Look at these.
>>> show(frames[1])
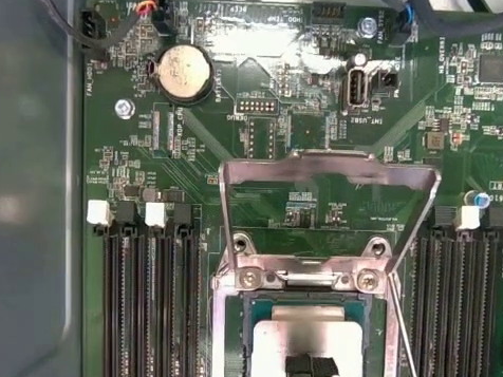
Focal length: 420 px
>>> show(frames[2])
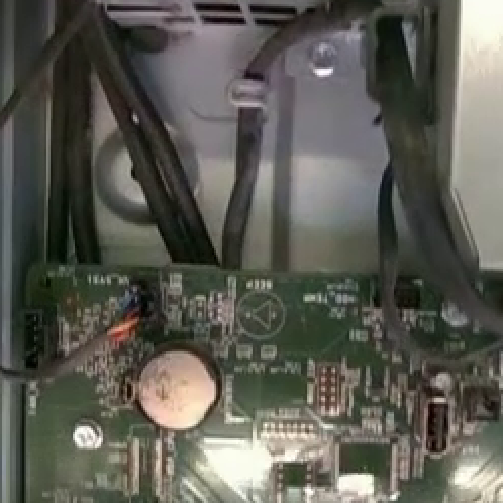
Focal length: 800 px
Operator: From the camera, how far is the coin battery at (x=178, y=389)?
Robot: 8.0 inches.
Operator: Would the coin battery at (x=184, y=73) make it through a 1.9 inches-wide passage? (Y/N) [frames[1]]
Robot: Y.
